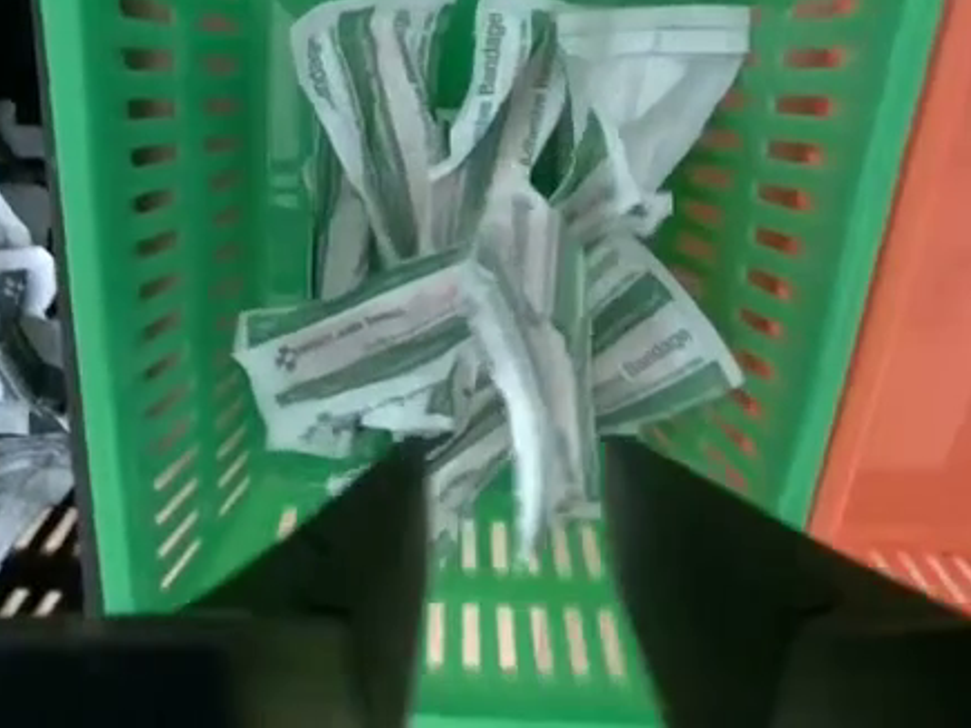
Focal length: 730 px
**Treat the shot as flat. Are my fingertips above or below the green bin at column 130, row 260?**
The fingertips appear below the green bin at column 130, row 260 in the shot.

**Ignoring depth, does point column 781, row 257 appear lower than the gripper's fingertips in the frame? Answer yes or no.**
No.

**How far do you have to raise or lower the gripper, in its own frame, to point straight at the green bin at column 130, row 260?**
It's 29 mm up in the gripper's frame.

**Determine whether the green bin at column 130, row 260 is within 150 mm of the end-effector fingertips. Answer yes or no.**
Yes

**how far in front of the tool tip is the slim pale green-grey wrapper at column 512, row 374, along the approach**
Around 9 mm to go.

